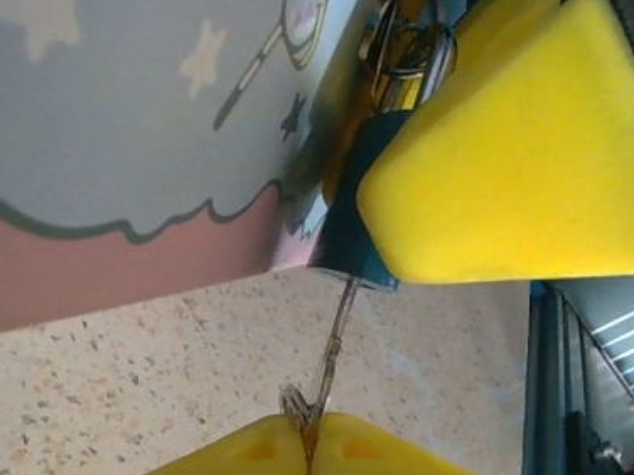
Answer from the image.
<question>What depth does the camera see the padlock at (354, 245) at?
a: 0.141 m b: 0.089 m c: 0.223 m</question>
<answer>b</answer>
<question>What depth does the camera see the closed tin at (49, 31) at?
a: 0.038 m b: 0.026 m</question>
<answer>a</answer>
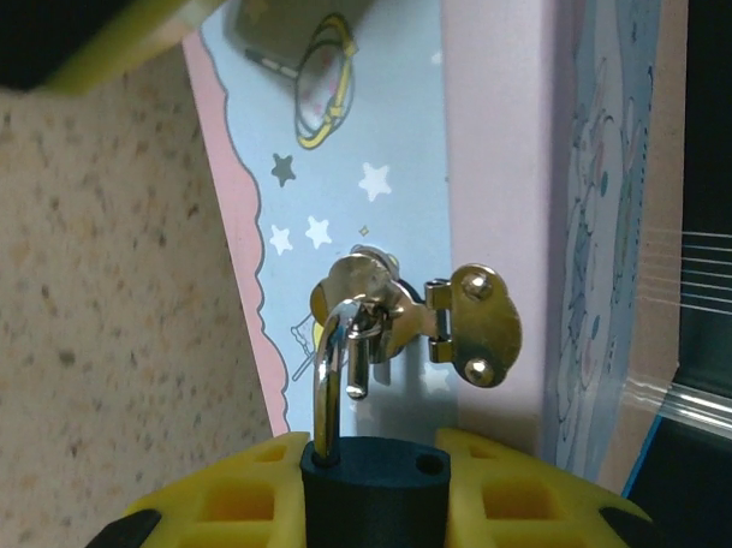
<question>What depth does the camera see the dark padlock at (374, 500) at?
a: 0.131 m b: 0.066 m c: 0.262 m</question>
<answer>b</answer>
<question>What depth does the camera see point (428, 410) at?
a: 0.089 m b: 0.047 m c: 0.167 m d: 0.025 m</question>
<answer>a</answer>
